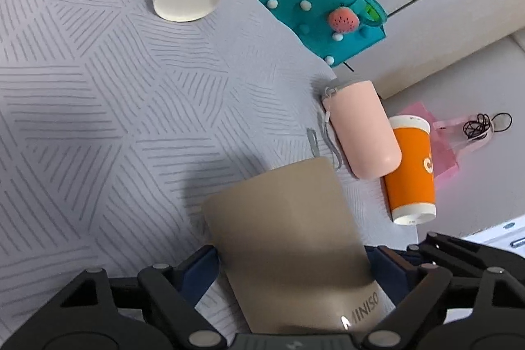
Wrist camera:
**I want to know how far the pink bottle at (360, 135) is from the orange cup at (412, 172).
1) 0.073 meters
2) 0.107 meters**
2

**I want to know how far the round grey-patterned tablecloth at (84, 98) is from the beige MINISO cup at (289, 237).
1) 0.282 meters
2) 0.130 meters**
2

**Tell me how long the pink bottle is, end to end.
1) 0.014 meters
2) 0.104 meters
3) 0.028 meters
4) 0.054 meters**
2

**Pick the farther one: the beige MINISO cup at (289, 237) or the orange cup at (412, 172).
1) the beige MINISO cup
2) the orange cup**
2

